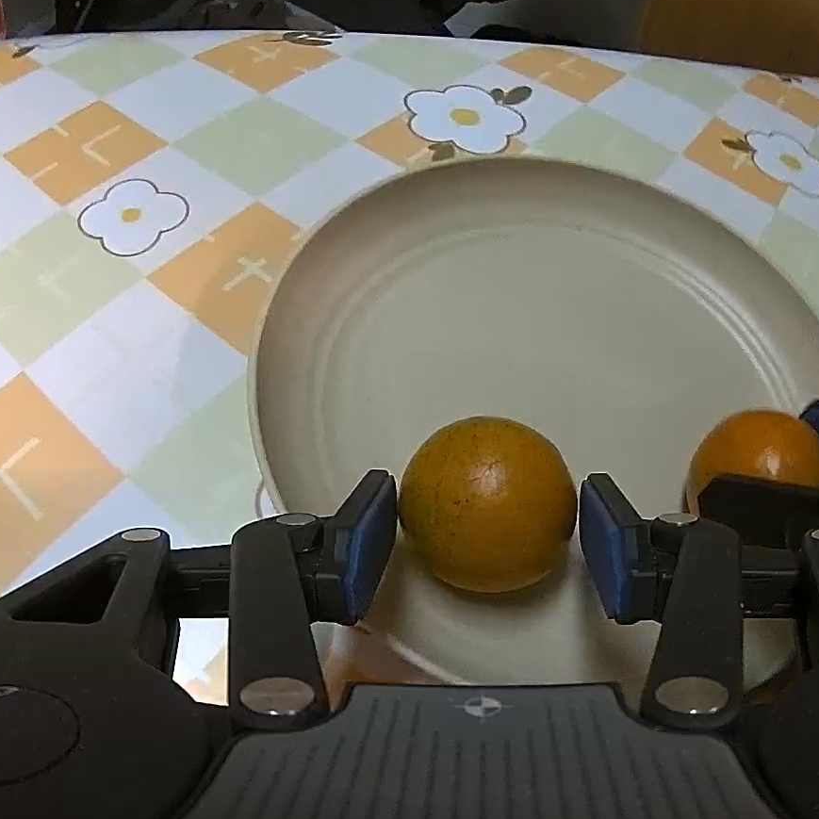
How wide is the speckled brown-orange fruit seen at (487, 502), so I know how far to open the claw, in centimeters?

3.8 centimeters

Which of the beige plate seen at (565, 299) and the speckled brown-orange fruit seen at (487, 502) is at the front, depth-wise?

the speckled brown-orange fruit

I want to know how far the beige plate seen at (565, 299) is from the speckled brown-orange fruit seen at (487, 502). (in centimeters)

11.8 centimeters

